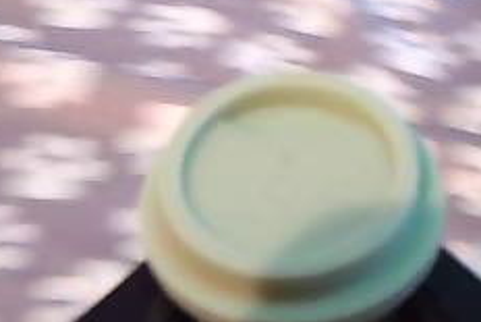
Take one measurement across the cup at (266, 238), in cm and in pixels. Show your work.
Actual size ~ 3.1 cm
Opposite edges: (143, 190), (407, 294)
Apparent size = sqrt((407 - 143)**2 + (294 - 190)**2) = 284 px
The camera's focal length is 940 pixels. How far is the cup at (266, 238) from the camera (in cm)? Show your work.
Depth = focal length * actual size / apparent size = 940 * 3.1 / 284 = 10.3 cm
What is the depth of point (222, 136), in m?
0.11
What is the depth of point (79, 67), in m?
0.37
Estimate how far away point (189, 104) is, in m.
0.35
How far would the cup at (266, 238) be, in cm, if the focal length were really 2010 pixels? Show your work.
Depth = focal length * actual size / apparent size = 2010 * 3.1 / 284 = 21.9 cm
